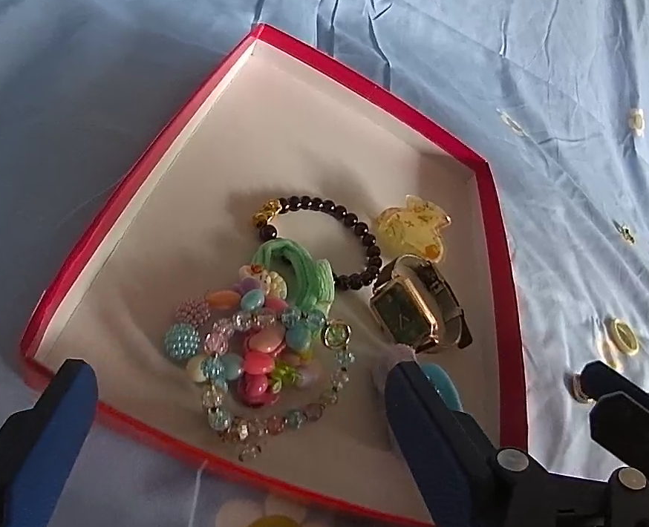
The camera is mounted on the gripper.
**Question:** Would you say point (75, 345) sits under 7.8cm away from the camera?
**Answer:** no

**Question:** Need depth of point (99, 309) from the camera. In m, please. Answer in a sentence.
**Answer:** Point (99, 309) has a depth from the camera of 0.154m.

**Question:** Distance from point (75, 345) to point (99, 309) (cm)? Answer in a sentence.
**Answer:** In the real scene, point (99, 309) and point (75, 345) are separated by 1.8cm, point to point.

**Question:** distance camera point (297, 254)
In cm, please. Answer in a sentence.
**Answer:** The distance from the camera to point (297, 254) is 20.6cm.

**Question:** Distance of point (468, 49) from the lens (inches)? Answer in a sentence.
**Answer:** Point (468, 49) sits 21.0in from the camera.

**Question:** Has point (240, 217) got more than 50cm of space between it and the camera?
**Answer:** no

